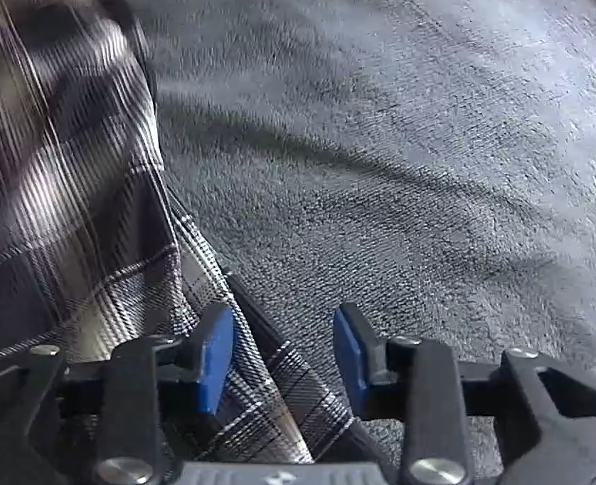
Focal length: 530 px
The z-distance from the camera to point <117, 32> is 26.0 cm.
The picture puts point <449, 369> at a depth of 8.8 cm.
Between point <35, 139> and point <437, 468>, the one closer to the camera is point <437, 468>.
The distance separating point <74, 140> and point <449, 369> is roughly 18.7 cm.
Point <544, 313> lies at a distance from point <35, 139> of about 24.0 cm.
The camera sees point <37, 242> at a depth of 18.5 cm.
